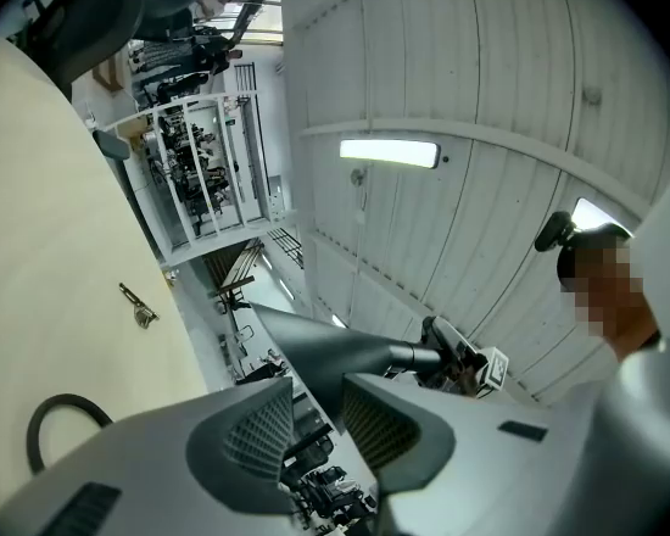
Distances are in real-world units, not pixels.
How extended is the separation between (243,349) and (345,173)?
4.807 metres

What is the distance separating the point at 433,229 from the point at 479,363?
1916 millimetres

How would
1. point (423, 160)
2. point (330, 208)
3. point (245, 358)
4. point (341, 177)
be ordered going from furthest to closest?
point (245, 358)
point (330, 208)
point (341, 177)
point (423, 160)

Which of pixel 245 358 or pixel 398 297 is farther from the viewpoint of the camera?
pixel 245 358

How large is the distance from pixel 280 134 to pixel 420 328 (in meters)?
8.136

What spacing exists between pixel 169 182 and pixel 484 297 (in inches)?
149.70

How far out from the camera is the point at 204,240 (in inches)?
102.95

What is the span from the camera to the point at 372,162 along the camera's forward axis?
2.180 metres

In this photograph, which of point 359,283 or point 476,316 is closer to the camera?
point 476,316

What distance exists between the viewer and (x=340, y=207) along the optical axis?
3.053 m

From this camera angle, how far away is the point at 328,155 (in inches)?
108.38

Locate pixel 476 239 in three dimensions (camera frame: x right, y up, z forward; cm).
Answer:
(132.3, 28.9, 152.1)

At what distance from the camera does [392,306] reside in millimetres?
2818

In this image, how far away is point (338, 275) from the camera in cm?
389.3

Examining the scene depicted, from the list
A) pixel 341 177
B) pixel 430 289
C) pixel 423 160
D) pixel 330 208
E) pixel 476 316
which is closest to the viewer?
pixel 423 160

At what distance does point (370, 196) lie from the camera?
2428mm

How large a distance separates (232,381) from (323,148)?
4.700 m

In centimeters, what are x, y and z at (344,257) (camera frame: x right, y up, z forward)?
(15.7, 17.9, 317.1)

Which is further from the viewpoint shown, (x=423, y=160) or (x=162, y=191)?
(x=162, y=191)

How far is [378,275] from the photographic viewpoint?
2.773m

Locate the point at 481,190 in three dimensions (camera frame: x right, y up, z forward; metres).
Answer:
(1.260, 0.684, 1.338)

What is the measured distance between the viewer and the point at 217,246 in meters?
2.795

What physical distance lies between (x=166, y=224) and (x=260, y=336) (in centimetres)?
364.5
